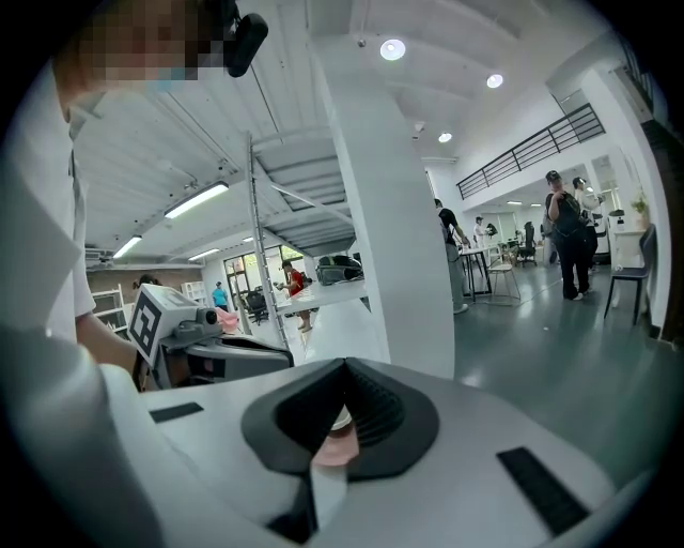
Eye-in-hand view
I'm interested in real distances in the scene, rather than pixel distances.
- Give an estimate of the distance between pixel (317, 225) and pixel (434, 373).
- 956 millimeters.
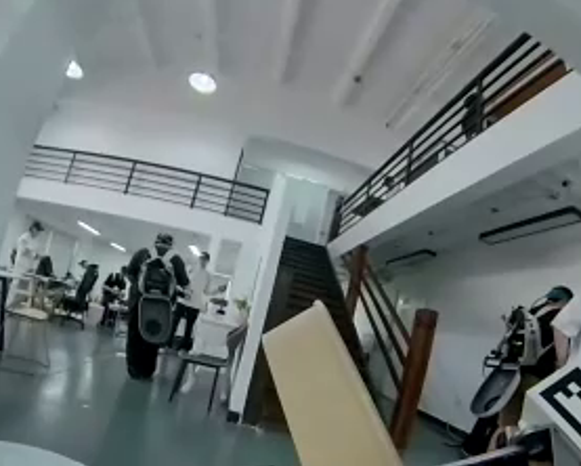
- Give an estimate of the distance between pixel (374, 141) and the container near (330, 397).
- 6757 millimeters.
